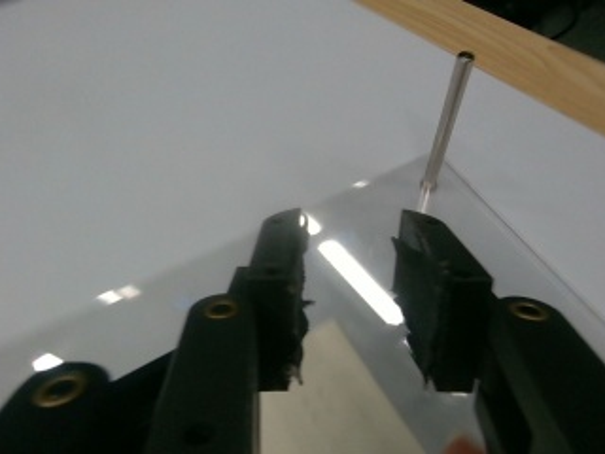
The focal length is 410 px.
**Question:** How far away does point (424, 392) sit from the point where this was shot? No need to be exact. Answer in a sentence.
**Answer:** The camera is 144mm from point (424, 392).

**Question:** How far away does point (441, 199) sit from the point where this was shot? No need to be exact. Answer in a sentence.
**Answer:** The camera is 192mm from point (441, 199).

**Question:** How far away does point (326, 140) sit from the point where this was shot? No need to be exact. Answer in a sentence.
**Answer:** The camera is 220mm from point (326, 140).

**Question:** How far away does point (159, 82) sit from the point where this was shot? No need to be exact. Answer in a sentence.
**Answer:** The camera is 261mm from point (159, 82).

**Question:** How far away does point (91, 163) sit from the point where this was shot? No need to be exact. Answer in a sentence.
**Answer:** The camera is 222mm from point (91, 163).

